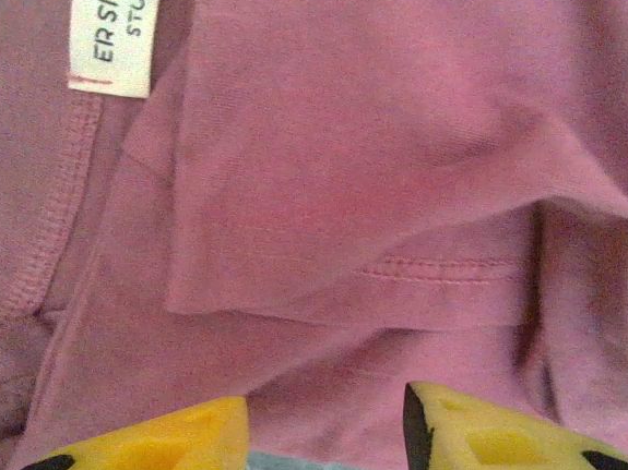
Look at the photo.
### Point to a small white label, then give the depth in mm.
[109, 38], 93 millimeters

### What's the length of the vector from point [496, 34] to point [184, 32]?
About 71 millimeters.

